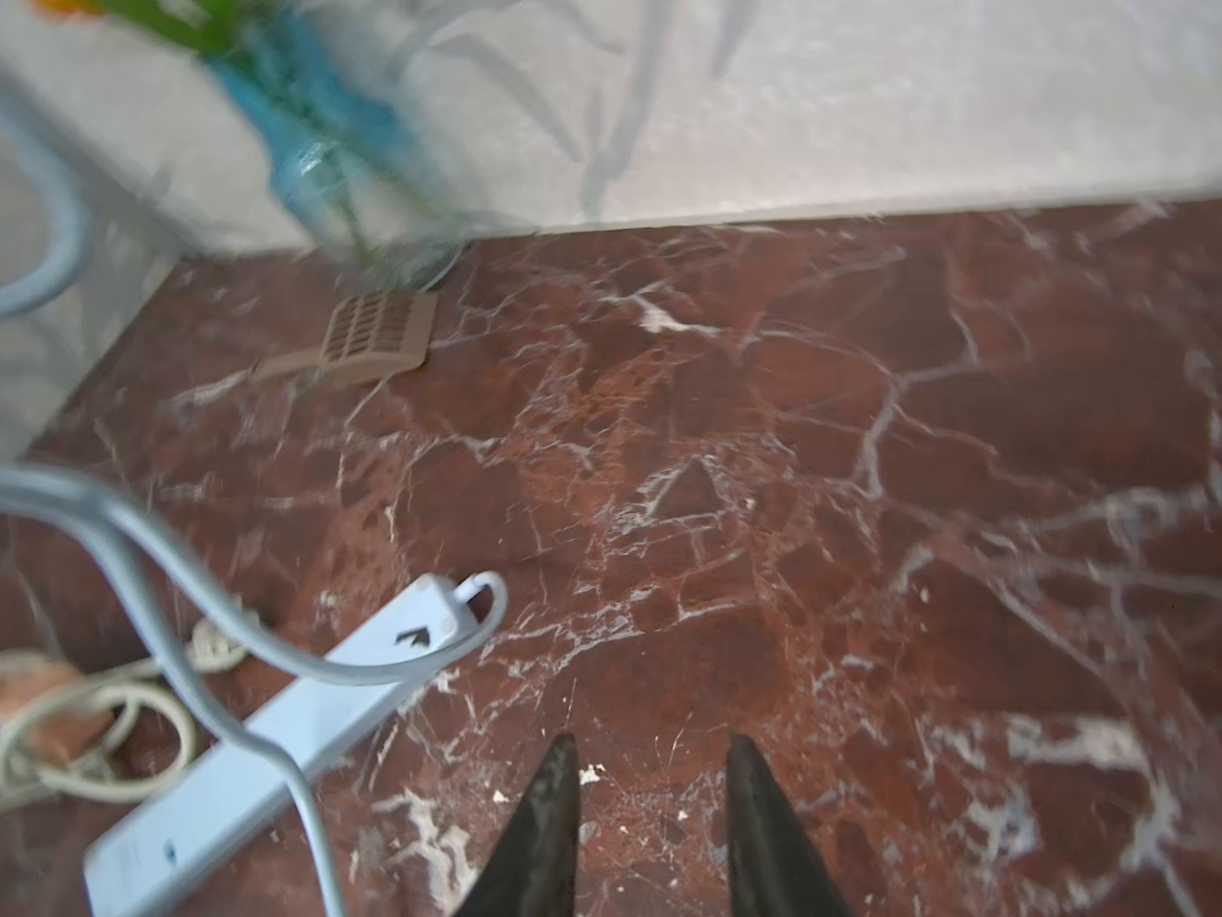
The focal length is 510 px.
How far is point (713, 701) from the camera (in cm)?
27.1
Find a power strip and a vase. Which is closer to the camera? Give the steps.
Power strip: at (189, 826), depth: about 28.7 cm
Vase: at (352, 183), depth: about 43.6 cm
Depths: 28.7 < 43.6
Closer: power strip
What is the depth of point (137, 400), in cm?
54.2
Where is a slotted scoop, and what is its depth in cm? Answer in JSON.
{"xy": [377, 338], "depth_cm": 45.0}
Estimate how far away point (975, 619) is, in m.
0.26
